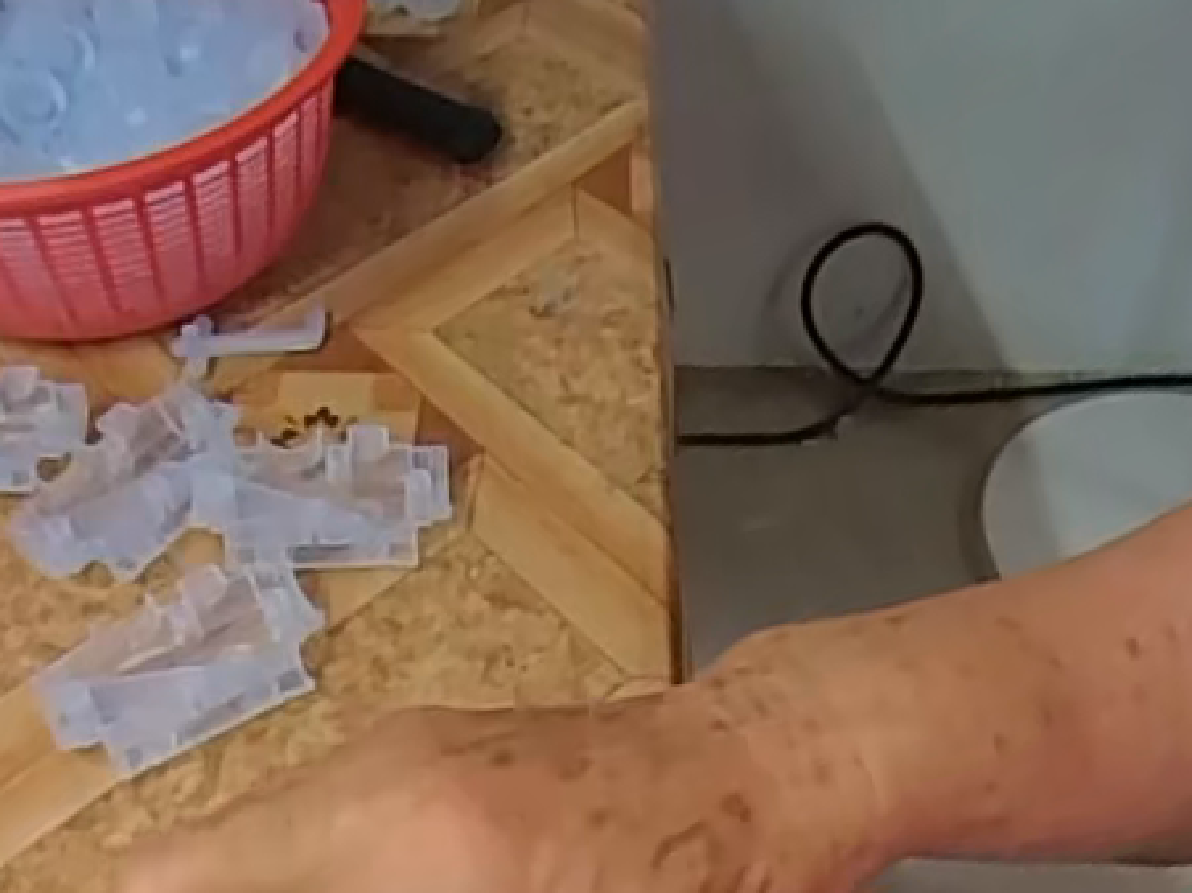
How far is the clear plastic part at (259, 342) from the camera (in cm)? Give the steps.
Edges: (170, 348), (329, 321)
Real span ≈ 5.1 cm
Span in the image = √((329 - 170)² + (348 - 321)²) = 161 px
Focal length ≈ 1520 px
Distance = focal length × real span / span in the image = 1520 × 5.1 / 161 = 48.1 cm
